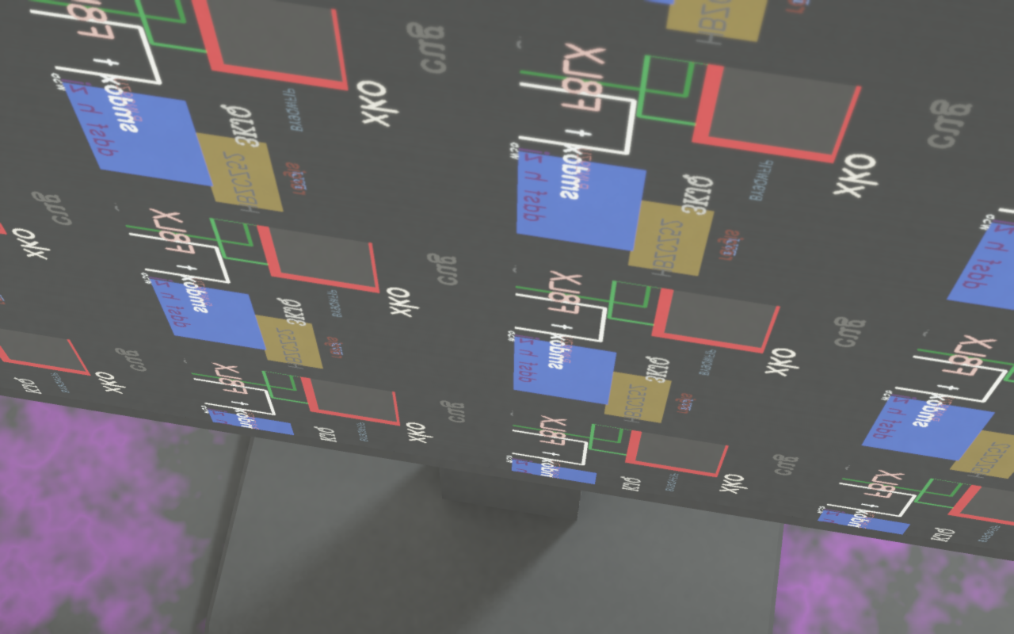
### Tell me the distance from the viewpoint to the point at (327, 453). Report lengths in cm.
69.2 cm

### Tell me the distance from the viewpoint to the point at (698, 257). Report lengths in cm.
42.8 cm

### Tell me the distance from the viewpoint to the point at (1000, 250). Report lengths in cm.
39.9 cm

